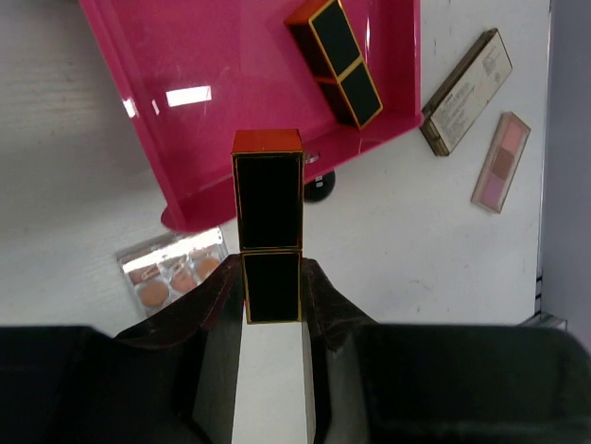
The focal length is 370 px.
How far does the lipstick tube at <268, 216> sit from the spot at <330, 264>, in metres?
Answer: 0.214 metres
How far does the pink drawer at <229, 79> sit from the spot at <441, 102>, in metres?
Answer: 0.233 metres
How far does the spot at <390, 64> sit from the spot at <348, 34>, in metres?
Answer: 0.046 metres
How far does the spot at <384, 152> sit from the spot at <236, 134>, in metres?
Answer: 0.235 metres
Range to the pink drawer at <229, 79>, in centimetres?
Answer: 19.4 centimetres
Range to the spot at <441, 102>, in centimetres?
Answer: 34.9 centimetres
